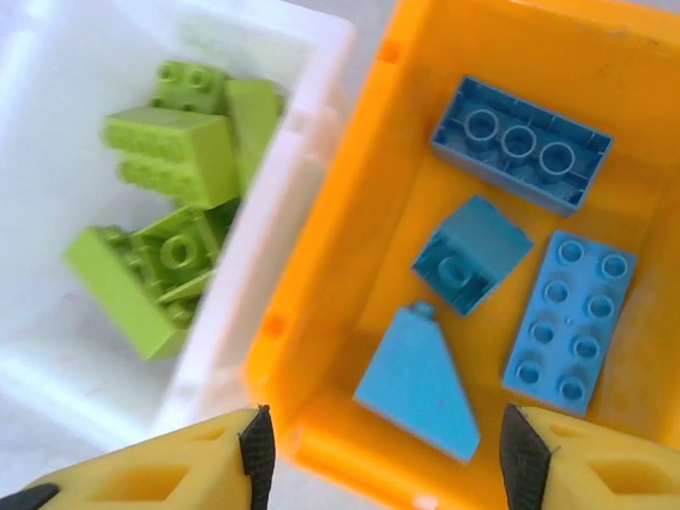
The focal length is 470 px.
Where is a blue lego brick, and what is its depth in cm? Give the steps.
Location: (505, 139)
Endpoints: (446, 112), (592, 179)
Apparent span = √((592 - 446)² + (179 - 112)²) = 161 px
Physical span ≈ 6.1 cm
Distance = focal length × physical span / apparent span = 470 × 6.1 / 161 = 17.8 cm
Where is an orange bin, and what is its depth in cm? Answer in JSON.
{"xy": [673, 84], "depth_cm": 14.4}
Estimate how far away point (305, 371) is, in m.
0.164
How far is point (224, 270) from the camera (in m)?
0.141
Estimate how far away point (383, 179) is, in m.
0.162
